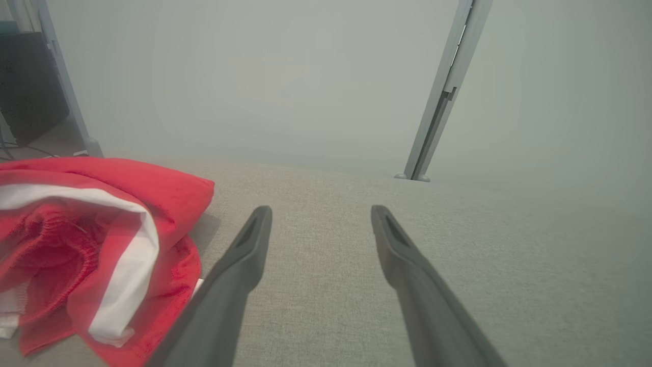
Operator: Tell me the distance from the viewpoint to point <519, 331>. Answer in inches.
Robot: It's roughly 8.7 inches from the lens.
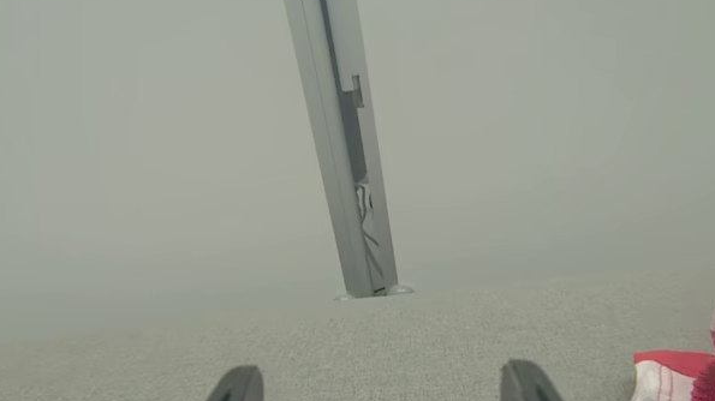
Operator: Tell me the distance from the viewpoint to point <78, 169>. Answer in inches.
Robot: It's roughly 29.7 inches from the lens.
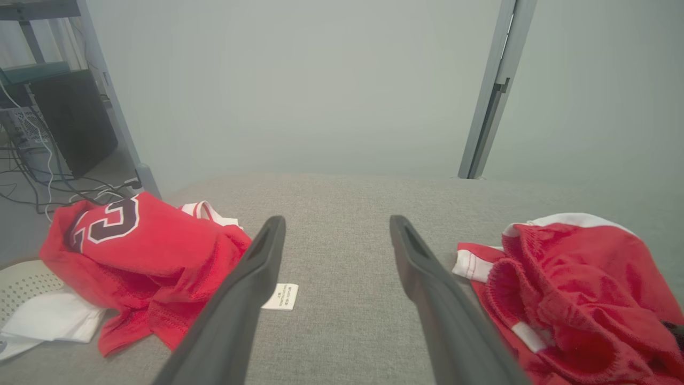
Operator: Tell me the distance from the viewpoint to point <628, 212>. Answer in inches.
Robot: It's roughly 14.1 inches from the lens.
